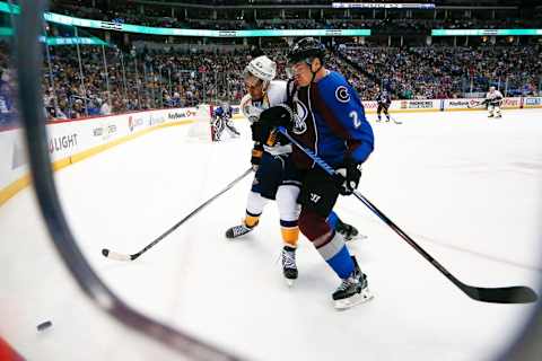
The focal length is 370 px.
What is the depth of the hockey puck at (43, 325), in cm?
149.6
